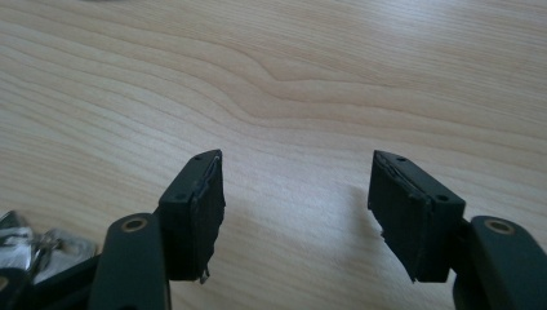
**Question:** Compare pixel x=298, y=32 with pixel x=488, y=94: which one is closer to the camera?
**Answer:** Pixel x=488, y=94

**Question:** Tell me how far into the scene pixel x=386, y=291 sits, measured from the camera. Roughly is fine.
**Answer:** Approx. 105 mm

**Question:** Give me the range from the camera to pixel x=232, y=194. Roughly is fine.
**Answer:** Approx. 124 mm

